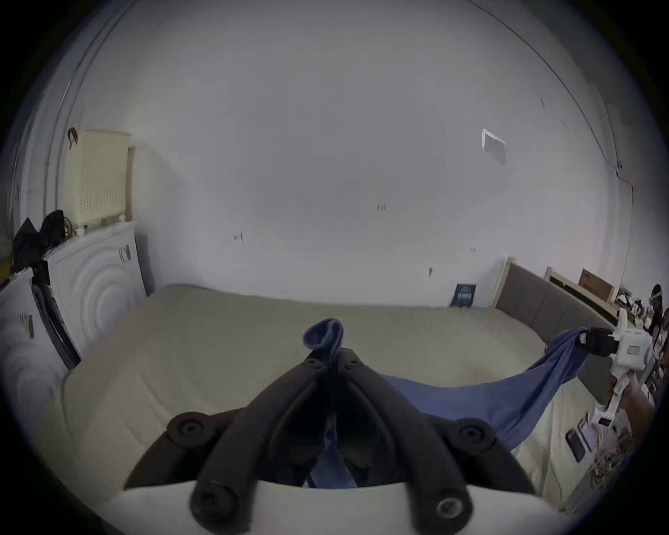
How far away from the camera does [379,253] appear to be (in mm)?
918

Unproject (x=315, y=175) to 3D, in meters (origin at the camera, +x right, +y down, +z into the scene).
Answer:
(-0.079, -0.389, 0.776)

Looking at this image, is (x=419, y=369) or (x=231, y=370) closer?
(x=231, y=370)

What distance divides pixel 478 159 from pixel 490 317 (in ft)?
2.928

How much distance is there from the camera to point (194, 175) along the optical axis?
0.715m

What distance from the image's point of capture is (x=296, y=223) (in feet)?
2.761

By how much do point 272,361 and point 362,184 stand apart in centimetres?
75.9

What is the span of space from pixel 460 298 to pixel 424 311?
34.3 centimetres

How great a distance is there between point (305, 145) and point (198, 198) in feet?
1.813

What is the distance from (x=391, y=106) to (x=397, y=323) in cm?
98.4

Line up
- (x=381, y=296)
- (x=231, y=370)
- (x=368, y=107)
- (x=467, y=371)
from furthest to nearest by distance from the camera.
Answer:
(x=381, y=296) > (x=368, y=107) > (x=467, y=371) > (x=231, y=370)

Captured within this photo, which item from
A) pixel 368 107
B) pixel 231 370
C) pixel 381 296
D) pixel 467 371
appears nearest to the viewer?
pixel 231 370

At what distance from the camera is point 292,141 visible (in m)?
0.715

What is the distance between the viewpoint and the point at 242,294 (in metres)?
0.934

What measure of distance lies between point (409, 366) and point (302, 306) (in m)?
0.519

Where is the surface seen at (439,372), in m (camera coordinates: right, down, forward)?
(0.347, 0.348, 0.537)

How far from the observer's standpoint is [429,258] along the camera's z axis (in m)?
0.951

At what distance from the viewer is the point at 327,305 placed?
909mm

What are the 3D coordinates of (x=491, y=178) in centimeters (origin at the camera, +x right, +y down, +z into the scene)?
(88.5, -50.3, 81.3)

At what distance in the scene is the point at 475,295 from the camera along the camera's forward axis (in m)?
1.064

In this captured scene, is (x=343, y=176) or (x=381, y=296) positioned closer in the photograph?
(x=343, y=176)

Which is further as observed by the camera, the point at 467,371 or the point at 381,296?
the point at 381,296

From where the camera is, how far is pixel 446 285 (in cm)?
101.7
